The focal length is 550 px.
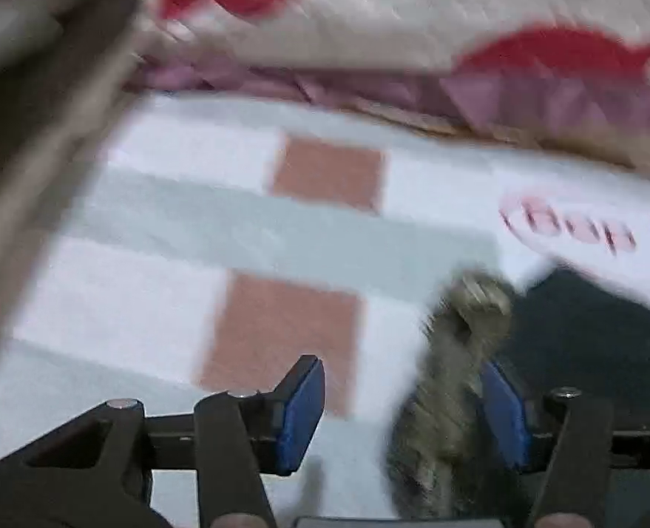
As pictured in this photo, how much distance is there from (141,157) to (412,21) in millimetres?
203

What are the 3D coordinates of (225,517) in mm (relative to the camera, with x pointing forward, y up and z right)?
(67, -33, -14)

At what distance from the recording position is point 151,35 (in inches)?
14.66

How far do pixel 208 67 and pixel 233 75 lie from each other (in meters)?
0.020

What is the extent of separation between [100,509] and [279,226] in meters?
0.268

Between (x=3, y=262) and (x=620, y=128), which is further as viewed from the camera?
(x=620, y=128)

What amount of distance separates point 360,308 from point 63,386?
0.158 meters

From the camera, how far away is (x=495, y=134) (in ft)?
1.271

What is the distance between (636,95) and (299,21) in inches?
9.74

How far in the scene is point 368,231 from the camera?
33.2 cm

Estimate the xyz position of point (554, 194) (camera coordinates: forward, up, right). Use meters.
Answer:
(0.374, 0.051, 0.165)

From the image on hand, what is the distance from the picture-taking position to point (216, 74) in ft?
1.291

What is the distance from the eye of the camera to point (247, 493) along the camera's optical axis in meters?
0.072

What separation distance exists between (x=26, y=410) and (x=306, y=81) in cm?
28.5

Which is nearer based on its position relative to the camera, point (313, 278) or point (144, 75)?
point (313, 278)

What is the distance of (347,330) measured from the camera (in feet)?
0.926

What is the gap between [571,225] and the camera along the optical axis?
0.353 metres

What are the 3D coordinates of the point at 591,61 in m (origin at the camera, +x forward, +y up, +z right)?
(0.334, 0.141, 0.182)

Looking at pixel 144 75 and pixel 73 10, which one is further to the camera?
pixel 144 75

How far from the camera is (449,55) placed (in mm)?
354

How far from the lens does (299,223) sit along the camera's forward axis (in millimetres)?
330
